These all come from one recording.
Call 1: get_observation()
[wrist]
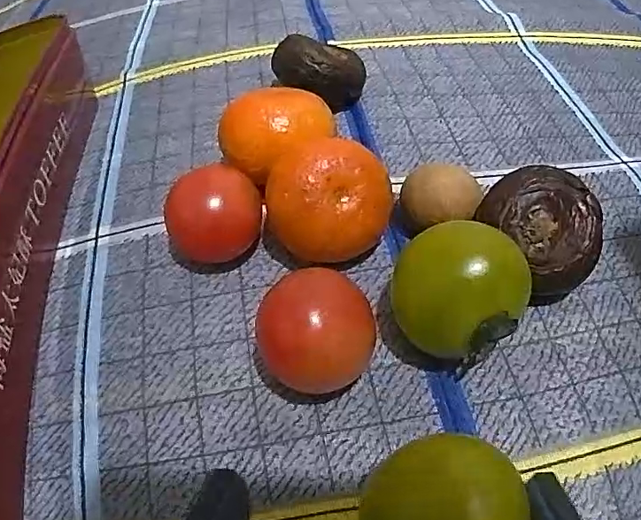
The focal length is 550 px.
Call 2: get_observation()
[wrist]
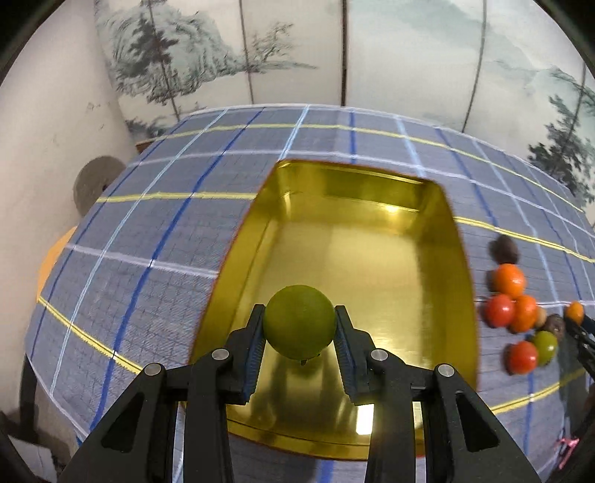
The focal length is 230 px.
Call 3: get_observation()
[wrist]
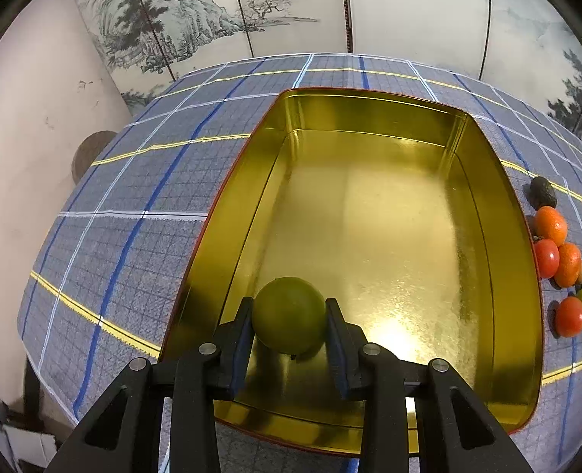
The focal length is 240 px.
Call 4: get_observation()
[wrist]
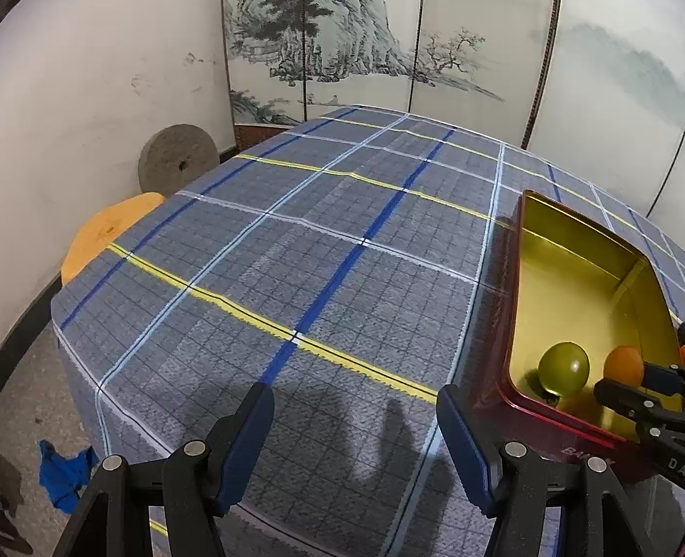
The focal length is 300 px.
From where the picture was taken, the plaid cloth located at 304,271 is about 235 millimetres away.
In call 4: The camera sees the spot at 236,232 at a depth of 271 millimetres.
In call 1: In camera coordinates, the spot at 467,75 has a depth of 241 millimetres.
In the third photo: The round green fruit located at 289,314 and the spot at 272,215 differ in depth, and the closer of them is the round green fruit located at 289,314.
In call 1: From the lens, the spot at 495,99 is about 227 millimetres away.
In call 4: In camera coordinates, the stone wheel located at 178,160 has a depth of 1255 millimetres.
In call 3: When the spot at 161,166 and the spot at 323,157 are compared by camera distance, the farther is the spot at 161,166.
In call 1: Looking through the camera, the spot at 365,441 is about 132 millimetres away.
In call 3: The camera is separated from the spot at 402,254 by 140 millimetres.
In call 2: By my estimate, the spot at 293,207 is 245 millimetres from the camera.
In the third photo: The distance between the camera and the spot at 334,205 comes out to 167 millimetres.
